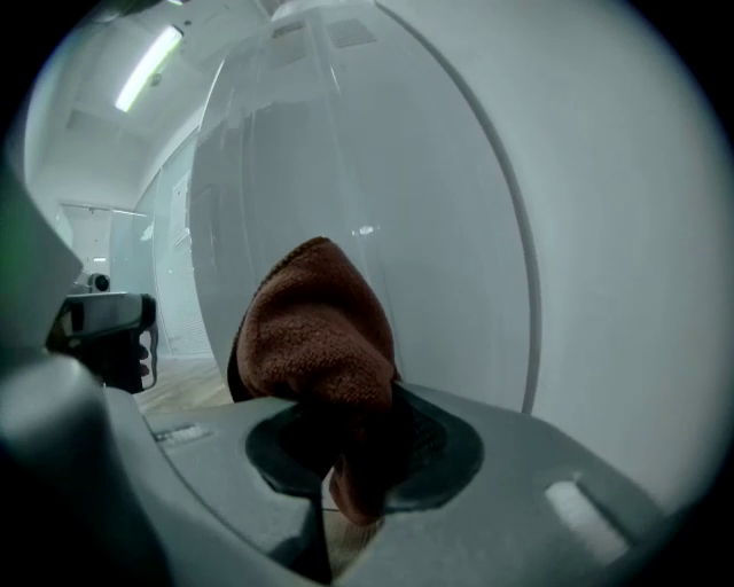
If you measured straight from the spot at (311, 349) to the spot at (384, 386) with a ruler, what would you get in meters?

0.041 m

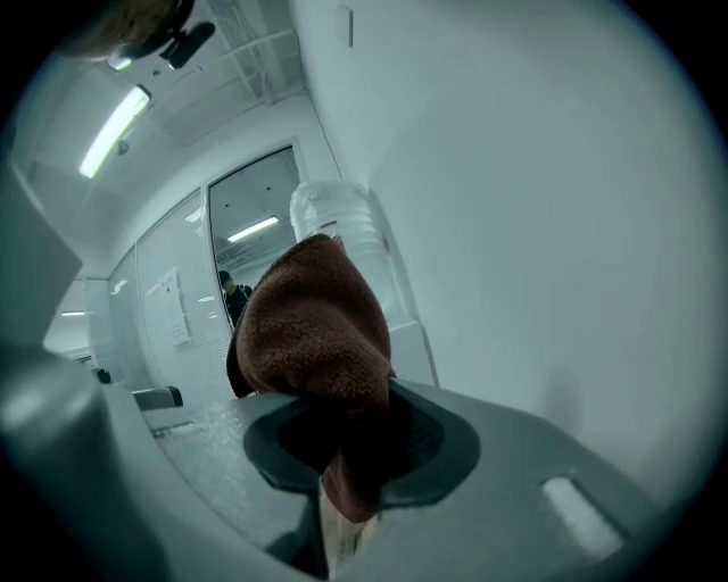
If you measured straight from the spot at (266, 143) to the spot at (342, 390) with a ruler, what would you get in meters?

1.858 m

